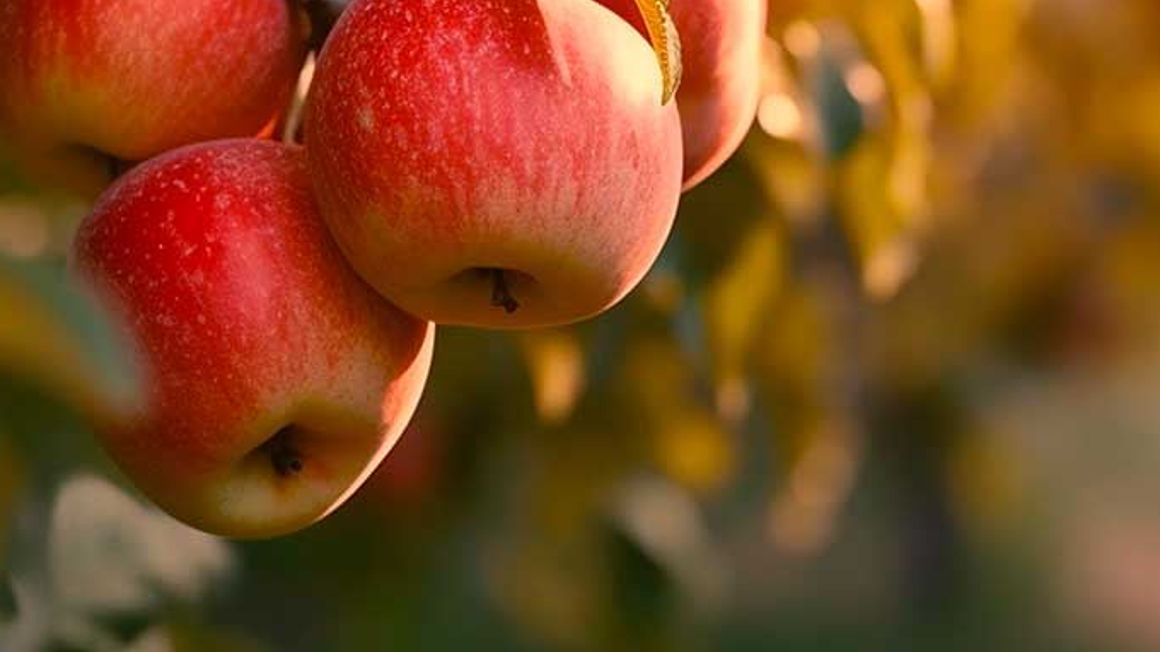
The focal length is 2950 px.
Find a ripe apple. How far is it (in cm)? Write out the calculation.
Pixel: (248, 342)
Edges: (178, 149), (313, 521)
Apparent span = √((313 - 178)² + (521 - 149)²) = 396 px
True span ≈ 7.6 cm
Depth = focal length × true span / apparent span = 2950 × 7.6 / 396 = 56.6 cm
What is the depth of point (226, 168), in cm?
57.6
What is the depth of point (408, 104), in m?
0.554
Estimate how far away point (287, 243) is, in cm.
56.9
